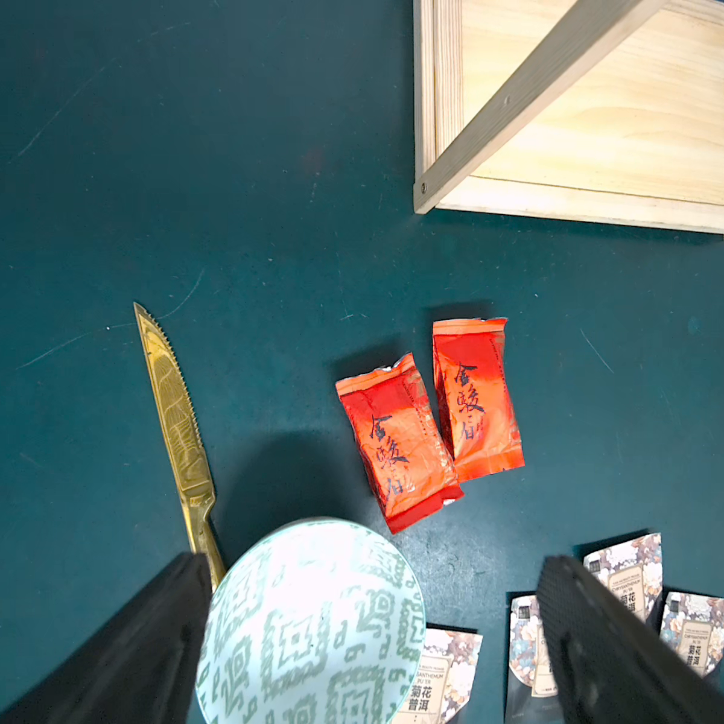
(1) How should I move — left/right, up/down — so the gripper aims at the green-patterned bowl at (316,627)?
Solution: Jog 1.5 inches left and 6.7 inches down.
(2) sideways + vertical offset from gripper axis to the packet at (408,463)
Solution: Move the gripper 0.8 inches right and 3.4 inches down.
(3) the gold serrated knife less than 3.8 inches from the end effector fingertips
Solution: no
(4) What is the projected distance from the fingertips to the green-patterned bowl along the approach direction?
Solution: About 3.5 inches along the axis.
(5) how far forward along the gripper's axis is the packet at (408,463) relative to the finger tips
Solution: Approx. 5.3 inches.
